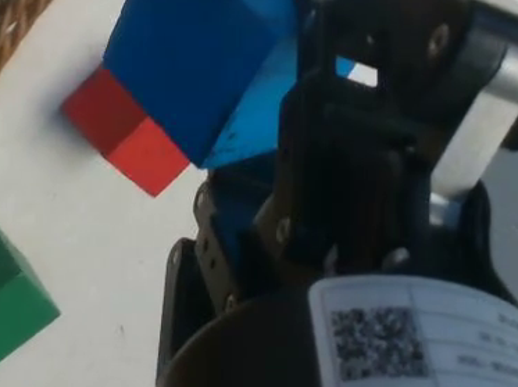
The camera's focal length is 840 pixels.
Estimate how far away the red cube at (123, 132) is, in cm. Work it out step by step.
Physical span ≈ 6.7 cm
Opposite edges: (80, 86), (169, 182)
Span in pixels = sqrt((169 - 80)^2 + (182 - 86)^2) = 131 px
Distance = focal length * physical span / span in pixels = 840 * 6.7 / 131 = 43.0 cm
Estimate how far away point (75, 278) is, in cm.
52.8
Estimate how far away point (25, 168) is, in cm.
45.0
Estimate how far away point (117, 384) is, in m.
0.63
